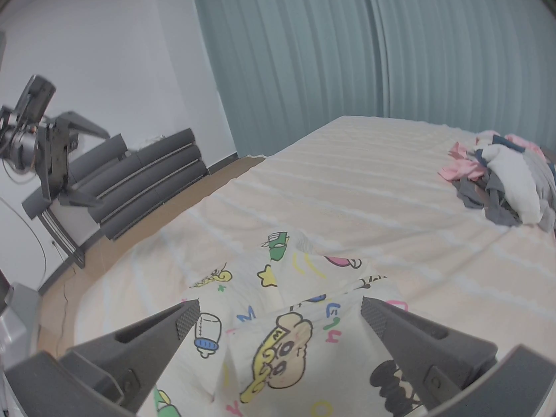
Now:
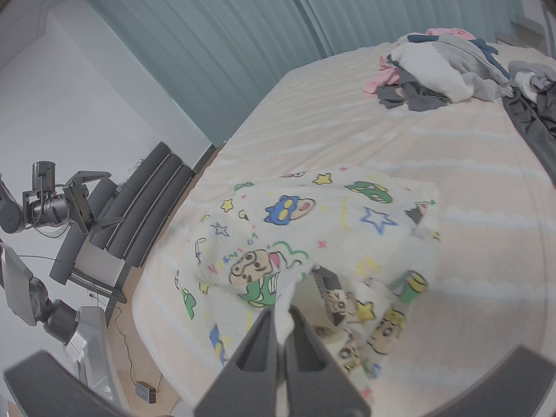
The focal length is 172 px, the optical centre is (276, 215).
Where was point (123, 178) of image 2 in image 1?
[137, 145]
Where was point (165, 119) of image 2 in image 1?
[203, 109]
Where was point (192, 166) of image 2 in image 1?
[207, 165]
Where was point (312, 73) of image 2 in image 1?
[372, 128]
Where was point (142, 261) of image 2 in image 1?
[117, 236]
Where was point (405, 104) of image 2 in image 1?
[483, 210]
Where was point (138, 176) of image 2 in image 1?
[152, 150]
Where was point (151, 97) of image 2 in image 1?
[200, 82]
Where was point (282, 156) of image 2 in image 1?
[344, 217]
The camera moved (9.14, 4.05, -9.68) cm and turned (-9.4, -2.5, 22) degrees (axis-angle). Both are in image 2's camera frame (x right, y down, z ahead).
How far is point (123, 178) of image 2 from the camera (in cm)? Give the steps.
Same point in image 1: (137, 145)
Lens distortion: too large to triangulate
Depth ~ 134.0 cm
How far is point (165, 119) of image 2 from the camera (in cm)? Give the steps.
Same point in image 1: (203, 109)
Lens distortion: too large to triangulate
Depth ~ 153.5 cm
